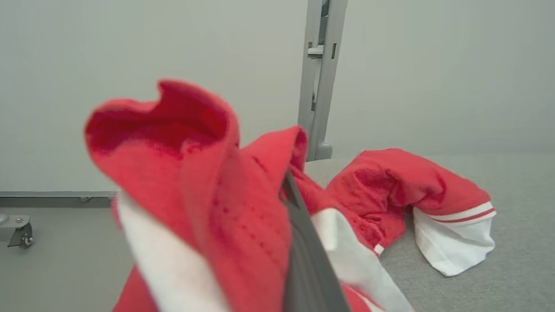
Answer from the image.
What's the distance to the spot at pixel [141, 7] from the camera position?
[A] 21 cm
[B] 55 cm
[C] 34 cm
B

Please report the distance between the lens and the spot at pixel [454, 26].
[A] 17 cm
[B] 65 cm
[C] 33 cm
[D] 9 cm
B

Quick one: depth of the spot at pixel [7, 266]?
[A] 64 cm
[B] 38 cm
A

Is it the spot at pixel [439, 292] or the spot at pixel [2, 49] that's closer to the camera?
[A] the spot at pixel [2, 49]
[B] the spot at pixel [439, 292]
B

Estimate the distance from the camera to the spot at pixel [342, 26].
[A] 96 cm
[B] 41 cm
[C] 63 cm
C

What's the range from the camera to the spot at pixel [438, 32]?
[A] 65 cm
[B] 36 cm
A

